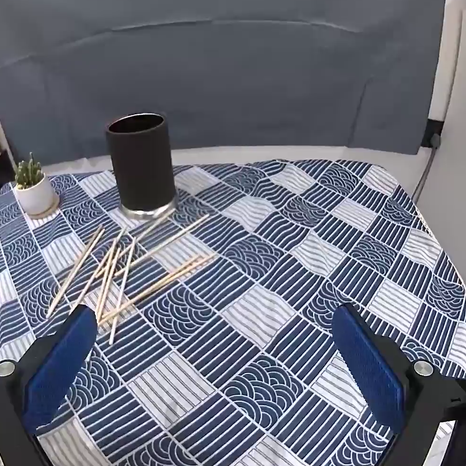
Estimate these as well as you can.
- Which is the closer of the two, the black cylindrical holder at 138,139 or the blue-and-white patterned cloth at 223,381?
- The blue-and-white patterned cloth.
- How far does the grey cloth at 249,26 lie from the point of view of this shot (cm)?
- 49.8 centimeters.
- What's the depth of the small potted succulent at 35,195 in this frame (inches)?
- 19.6 inches.
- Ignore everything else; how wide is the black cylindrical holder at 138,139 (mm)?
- 101 millimeters.
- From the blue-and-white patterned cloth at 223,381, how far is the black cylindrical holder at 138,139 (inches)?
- 14.0 inches.
